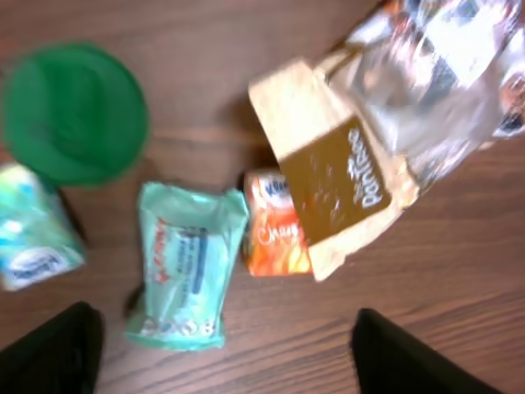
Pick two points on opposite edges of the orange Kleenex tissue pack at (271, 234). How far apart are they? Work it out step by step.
Physical size ≈ 7.6 cm
Edge pixels: (257, 170), (281, 275)
Size in pixels = √((281 − 257)² + (275 − 170)²) = 108 px
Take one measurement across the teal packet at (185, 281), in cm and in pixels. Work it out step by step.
Physical size ≈ 11.3 cm
Edge pixels: (179, 350), (195, 193)
Size in pixels = √((195 − 179)² + (350 − 193)²) = 158 px
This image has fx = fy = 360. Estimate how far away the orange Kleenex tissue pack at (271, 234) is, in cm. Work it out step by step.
Depth = focal length × physical size / size in pixels = 360 × 7.6 / 108 = 25.3 cm
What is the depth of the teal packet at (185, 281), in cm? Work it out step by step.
Depth = focal length × physical size / size in pixels = 360 × 11.3 / 158 = 25.7 cm
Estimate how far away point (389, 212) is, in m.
0.245
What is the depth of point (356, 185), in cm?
22.5
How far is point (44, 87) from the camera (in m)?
0.157
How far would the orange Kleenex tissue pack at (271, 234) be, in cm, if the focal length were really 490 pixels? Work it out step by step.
Depth = focal length × physical size / size in pixels = 490 × 7.6 / 108 = 34.5 cm
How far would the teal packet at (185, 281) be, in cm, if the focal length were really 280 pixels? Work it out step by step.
Depth = focal length × physical size / size in pixels = 280 × 11.3 / 158 = 20.0 cm
